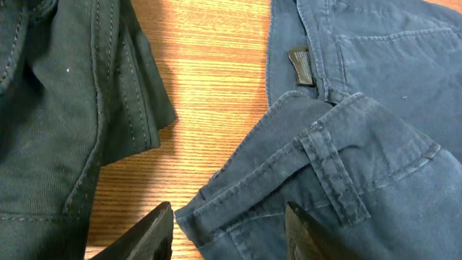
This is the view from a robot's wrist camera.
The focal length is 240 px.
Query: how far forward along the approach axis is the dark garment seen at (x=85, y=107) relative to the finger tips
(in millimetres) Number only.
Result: 19
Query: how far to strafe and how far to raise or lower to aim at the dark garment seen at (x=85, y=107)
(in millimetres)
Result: 59 to the left / 39 up
